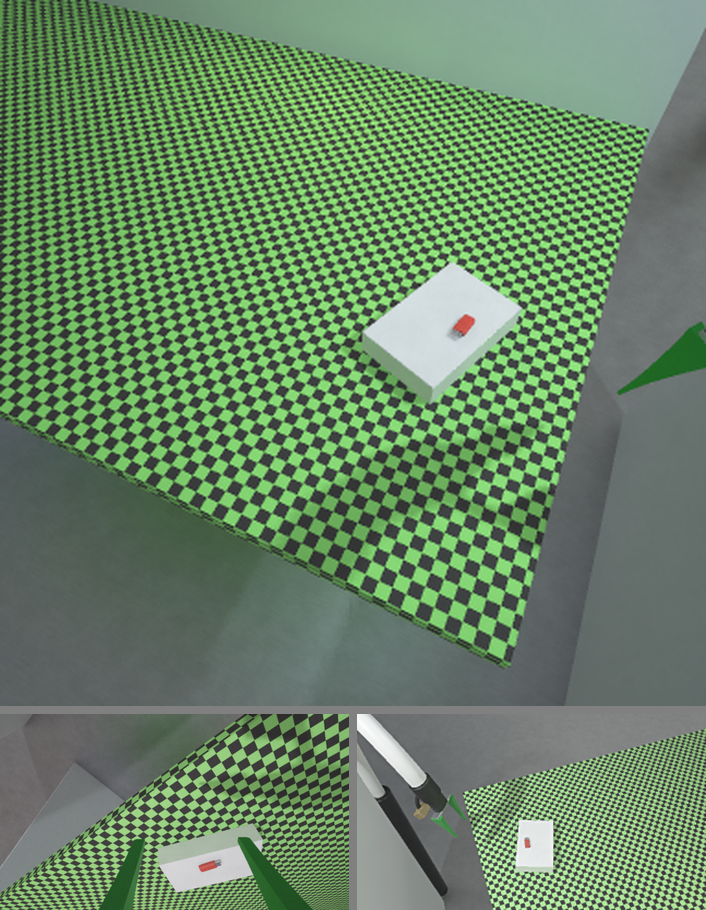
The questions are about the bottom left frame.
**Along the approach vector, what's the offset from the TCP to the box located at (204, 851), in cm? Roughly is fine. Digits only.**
15

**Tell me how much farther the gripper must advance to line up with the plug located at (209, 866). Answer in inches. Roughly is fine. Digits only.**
6

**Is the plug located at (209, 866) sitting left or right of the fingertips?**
right

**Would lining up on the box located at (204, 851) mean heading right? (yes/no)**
yes

